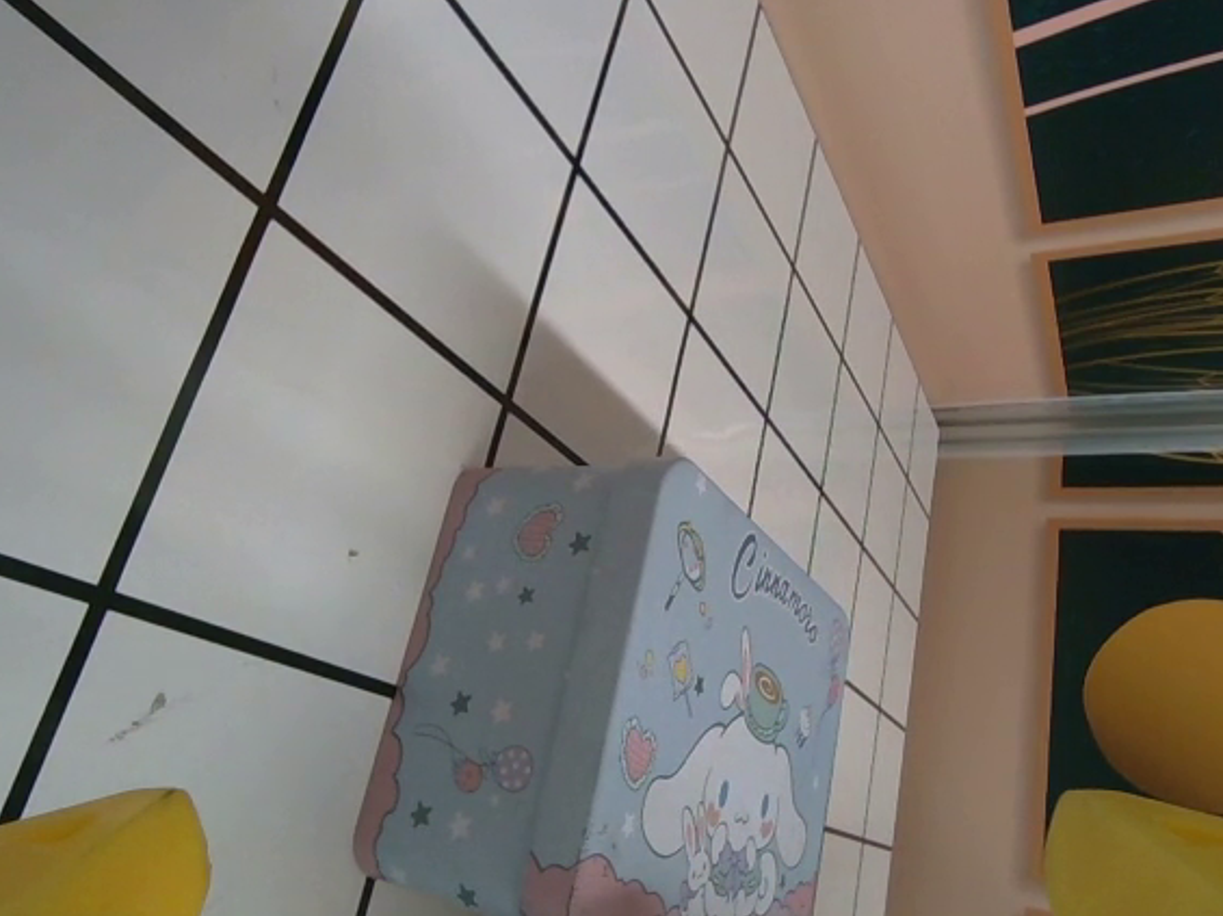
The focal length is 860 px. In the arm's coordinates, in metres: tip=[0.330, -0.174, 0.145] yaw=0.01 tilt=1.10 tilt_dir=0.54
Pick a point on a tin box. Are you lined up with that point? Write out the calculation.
Tin box: at (617, 707)
Going straight down, the gripper lands at: (18, 700)
Gap right in the image: about 0.096 m
Gap up in the image: about -0.010 m
Image right, in the arm's axes = (cos(yaw), sin(yaw)) = (cos(0.01), sin(0.01)) = (1.000, 0.010)
Image up, in the arm's axes = (-sin(yaw), cos(yaw)) = (-0.010, 1.000)
Move = gap right * image right + gap up * image up = 0.096 * (1.000, 0.010) + (-0.010) * (-0.010, 1.000) = (0.096, -0.009) m
New position = tip + move = (0.330, -0.174) + (0.096, -0.009) = (0.426, -0.183) m
Length of the move = sqrt(0.096^2 + (-0.009)^2) = 0.096 m
Lined up (within 0.02 m)? 0.096 >= 0.02, so no
